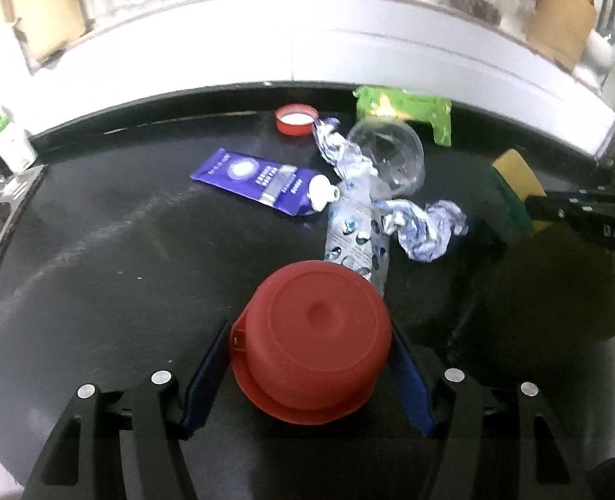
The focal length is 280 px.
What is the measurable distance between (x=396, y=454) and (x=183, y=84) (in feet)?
1.532

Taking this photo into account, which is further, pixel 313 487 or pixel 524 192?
pixel 524 192

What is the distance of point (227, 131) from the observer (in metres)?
0.315

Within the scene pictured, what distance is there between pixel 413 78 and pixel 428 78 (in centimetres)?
2.2

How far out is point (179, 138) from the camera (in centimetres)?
31.0

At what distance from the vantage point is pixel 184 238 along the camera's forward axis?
22.9 cm

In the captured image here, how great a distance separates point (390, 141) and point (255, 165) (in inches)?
5.22

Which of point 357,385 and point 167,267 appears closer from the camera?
point 357,385

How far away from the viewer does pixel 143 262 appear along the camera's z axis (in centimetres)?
21.5

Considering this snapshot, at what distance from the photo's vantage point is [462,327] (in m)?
0.190

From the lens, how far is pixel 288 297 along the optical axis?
0.092 m

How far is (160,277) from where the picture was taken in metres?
0.207

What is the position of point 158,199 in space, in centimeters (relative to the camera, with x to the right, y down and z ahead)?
(-15.5, -5.3, 25.4)

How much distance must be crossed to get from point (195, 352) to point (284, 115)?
29.7cm

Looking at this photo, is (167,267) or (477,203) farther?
(477,203)

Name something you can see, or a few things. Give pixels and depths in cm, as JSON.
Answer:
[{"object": "purple tube", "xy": [259, 181], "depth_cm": 25.0}, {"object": "black tabletop", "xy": [102, 253], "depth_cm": 21.8}]

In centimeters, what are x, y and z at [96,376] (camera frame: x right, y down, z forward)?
(-17.1, 10.3, 15.7)

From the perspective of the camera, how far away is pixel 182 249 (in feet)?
0.731
